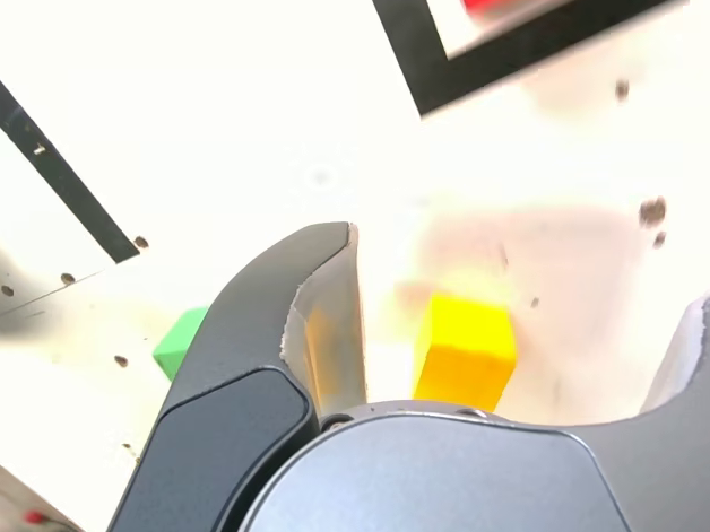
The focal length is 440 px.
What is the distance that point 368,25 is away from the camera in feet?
0.555

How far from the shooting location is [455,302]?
8.86 inches

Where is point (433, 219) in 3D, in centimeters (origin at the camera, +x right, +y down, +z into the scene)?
(3.7, -2.2, 20.7)

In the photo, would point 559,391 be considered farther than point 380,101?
Yes

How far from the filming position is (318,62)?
0.587 ft

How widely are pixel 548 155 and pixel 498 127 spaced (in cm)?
2.5

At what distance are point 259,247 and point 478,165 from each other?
0.381 feet

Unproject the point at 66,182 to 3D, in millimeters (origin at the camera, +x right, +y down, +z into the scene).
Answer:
(-151, -44, 229)

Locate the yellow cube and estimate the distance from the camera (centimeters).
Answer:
(465, 350), 19.8 centimeters

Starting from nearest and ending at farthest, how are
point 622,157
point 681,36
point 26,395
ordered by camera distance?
1. point 681,36
2. point 622,157
3. point 26,395

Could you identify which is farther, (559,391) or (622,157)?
(559,391)

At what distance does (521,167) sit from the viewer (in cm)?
18.8

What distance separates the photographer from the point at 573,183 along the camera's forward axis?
0.188 m

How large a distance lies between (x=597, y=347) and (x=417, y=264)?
0.105m

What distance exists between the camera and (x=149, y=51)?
187 mm

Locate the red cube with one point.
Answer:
(499, 2)

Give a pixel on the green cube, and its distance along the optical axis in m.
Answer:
(179, 343), 0.230 m

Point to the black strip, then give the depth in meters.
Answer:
(63, 179), 0.228 meters

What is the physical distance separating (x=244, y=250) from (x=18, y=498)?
2.633 metres

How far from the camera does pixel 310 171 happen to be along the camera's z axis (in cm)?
20.4

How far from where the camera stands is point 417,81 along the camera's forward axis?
0.177 metres
